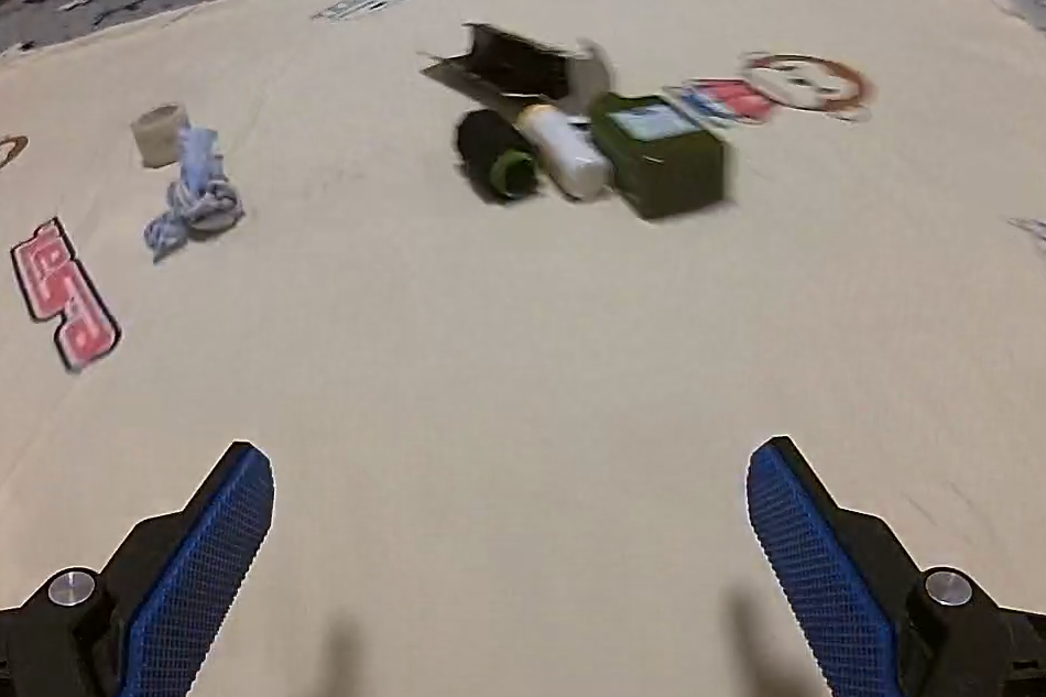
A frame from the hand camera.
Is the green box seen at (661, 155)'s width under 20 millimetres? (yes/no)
no
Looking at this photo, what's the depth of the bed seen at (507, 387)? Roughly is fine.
about 203 millimetres
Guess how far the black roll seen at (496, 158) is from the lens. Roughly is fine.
about 275 millimetres
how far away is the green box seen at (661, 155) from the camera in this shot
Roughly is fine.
about 250 millimetres
